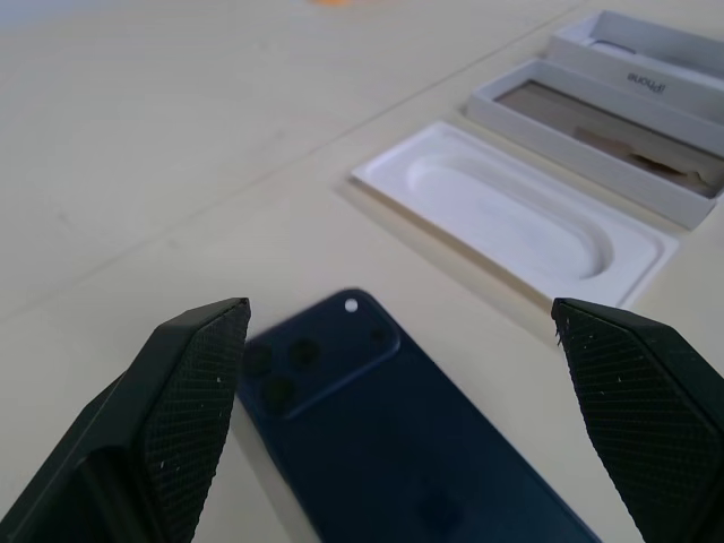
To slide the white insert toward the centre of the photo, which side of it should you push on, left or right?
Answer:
right
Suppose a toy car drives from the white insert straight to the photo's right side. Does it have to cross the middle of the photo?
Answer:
no
